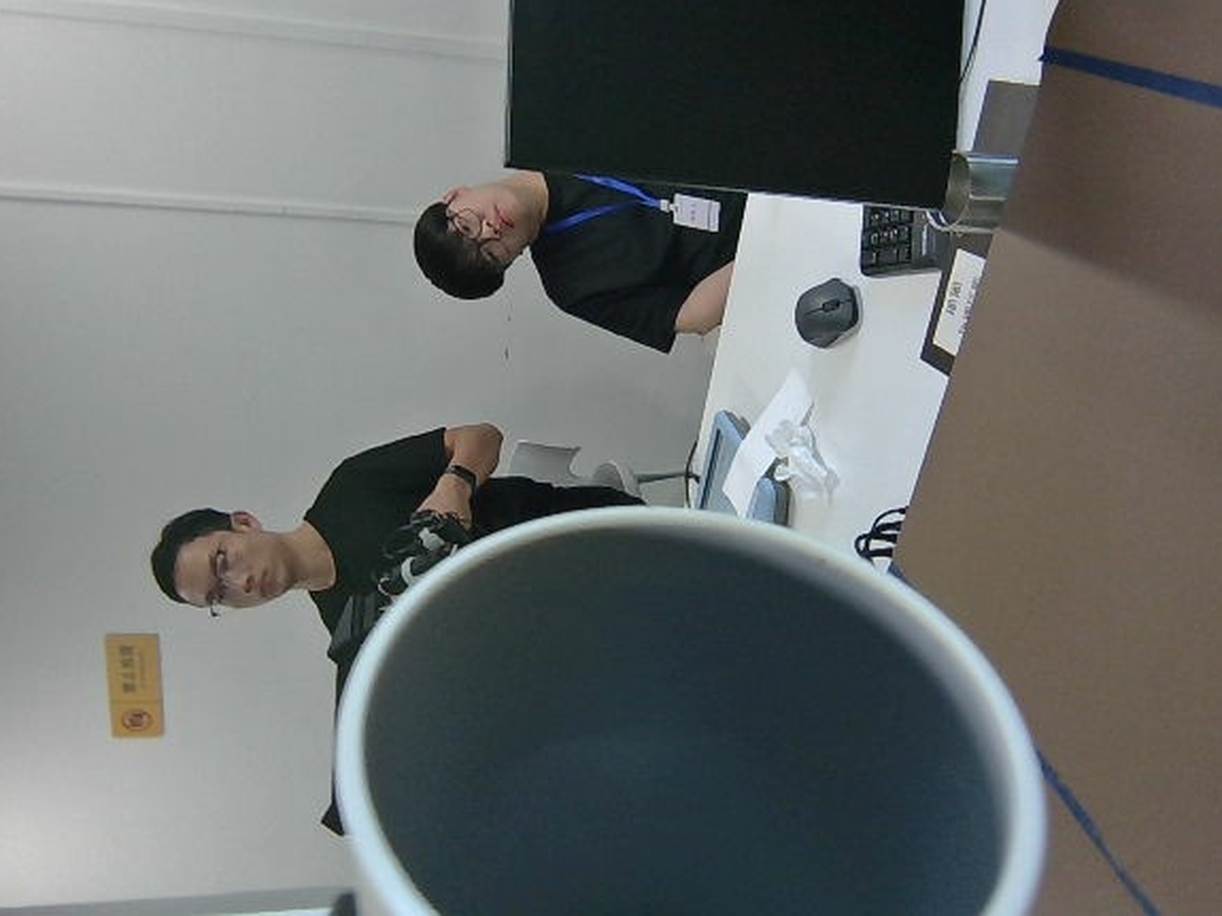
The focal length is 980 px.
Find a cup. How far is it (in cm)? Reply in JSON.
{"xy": [681, 713], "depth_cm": 16.3}
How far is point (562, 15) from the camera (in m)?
0.601
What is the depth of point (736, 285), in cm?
140.3
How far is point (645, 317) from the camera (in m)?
1.830
